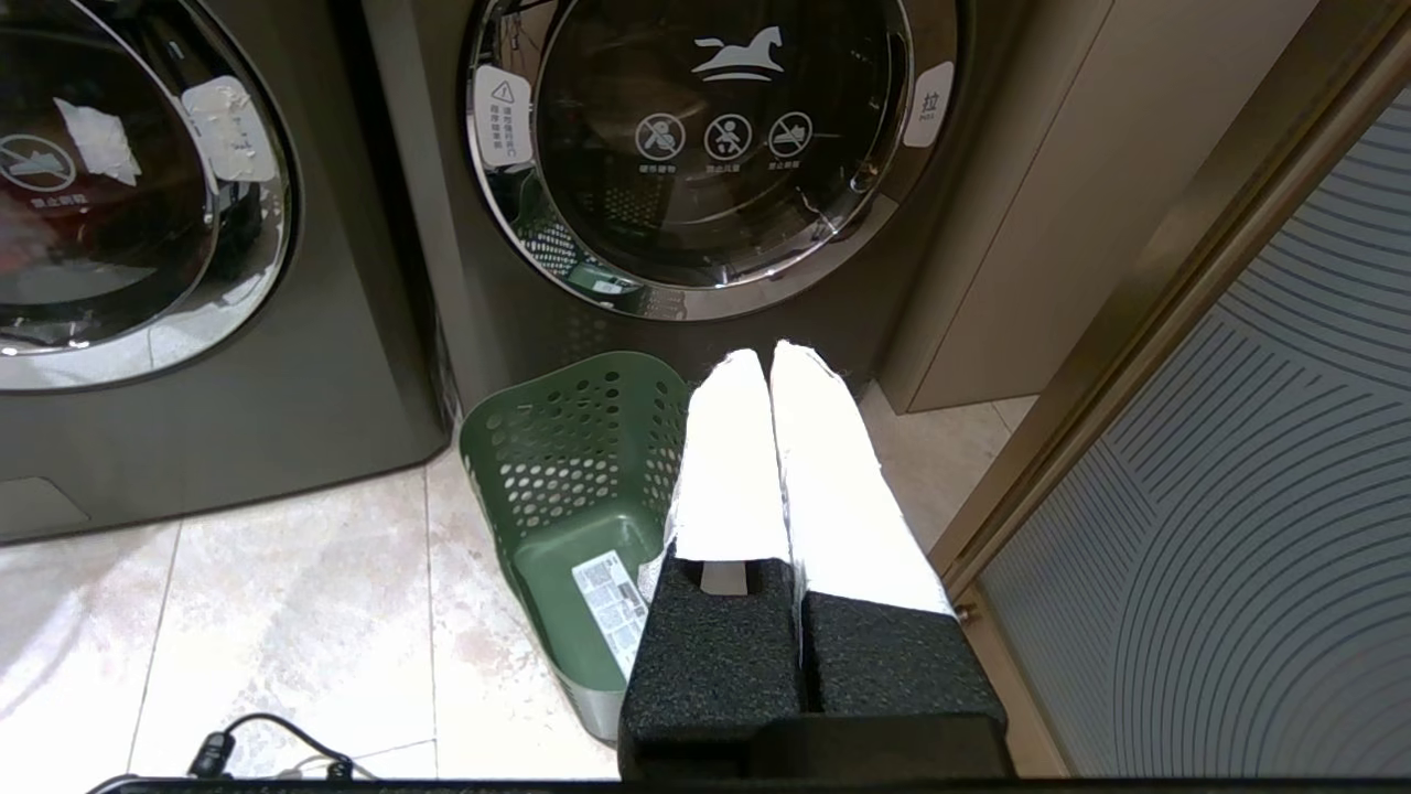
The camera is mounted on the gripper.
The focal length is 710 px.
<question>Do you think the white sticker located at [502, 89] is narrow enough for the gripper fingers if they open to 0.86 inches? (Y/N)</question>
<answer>N.</answer>
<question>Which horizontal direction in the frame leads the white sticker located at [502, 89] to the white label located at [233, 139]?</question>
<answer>Left.</answer>
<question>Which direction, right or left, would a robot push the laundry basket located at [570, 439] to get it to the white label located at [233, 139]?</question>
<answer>Left.</answer>
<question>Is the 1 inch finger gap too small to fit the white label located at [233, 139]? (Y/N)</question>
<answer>Y.</answer>
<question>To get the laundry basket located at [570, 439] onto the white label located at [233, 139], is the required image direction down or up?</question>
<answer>Up.</answer>
